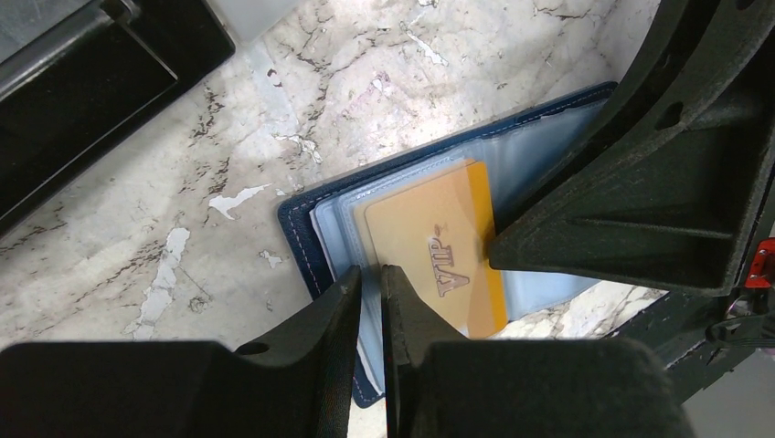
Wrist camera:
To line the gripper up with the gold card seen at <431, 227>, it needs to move 0.9 in to the right.
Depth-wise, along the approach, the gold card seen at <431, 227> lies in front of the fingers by 0.8 in.
